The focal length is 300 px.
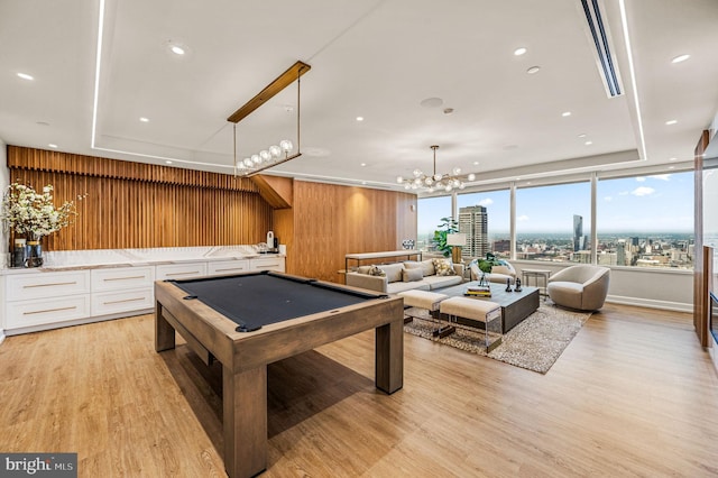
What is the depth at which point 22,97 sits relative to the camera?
2783mm

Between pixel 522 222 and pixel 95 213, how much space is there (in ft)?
28.7

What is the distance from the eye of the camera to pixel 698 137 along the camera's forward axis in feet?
12.9

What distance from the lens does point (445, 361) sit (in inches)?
129

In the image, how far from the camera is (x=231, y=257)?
597 cm

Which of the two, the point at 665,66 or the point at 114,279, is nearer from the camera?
the point at 665,66

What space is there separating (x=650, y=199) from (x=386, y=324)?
21.1ft

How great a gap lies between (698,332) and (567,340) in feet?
5.94

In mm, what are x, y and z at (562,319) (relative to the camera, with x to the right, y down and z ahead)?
(3245, 1279, 4812)

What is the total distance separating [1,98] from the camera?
110 inches

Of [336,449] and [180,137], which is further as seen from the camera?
[180,137]

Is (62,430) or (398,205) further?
(398,205)

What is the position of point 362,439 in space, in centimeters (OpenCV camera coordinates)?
(3, 137, 206)

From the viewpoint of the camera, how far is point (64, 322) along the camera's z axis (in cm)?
443

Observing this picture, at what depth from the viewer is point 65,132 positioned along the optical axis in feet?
12.3

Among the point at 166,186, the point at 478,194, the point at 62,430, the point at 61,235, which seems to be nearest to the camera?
the point at 62,430

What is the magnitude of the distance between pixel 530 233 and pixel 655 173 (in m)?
2.44

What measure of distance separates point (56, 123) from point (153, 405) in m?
3.35

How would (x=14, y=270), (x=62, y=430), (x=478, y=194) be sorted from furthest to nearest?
1. (x=478, y=194)
2. (x=14, y=270)
3. (x=62, y=430)

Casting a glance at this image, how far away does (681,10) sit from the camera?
175 cm

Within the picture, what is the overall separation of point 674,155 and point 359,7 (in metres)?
5.94

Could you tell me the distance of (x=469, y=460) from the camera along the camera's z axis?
1865mm

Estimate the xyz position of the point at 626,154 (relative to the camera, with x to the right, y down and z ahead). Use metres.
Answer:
(4.70, -1.49, 5.30)
